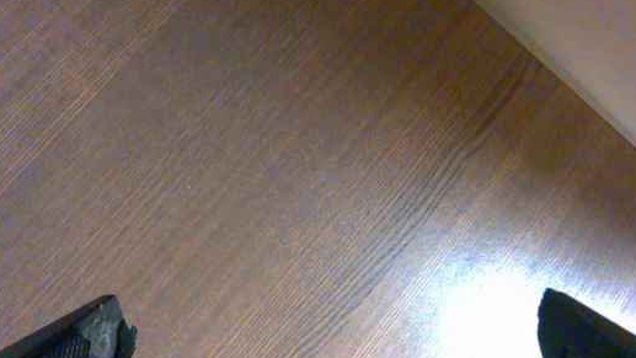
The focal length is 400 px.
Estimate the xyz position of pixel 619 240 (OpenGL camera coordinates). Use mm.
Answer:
(279, -57, -368)

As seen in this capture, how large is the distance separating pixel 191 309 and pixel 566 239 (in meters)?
0.331

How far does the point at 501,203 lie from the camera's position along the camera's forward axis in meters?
0.356

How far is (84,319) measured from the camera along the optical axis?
0.255 ft

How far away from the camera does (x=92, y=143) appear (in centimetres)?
31.4

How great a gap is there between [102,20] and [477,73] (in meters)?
0.329

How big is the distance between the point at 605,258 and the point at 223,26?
0.401 meters

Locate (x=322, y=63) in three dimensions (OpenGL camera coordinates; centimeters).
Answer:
(0.4, 10.1, -34.6)

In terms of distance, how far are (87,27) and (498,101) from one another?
0.361 metres

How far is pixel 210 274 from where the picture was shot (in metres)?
0.317

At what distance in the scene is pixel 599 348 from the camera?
70 mm

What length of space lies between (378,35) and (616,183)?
26.4cm

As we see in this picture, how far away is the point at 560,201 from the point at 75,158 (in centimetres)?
41.7

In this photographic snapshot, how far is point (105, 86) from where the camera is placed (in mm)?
319

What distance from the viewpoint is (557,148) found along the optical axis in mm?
369

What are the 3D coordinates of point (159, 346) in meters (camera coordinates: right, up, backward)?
(-0.122, -0.129, -0.307)

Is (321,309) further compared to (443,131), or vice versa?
(443,131)

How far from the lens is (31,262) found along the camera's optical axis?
30.0cm

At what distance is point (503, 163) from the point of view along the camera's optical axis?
36.0 cm

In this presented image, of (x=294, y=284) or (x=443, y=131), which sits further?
(x=443, y=131)
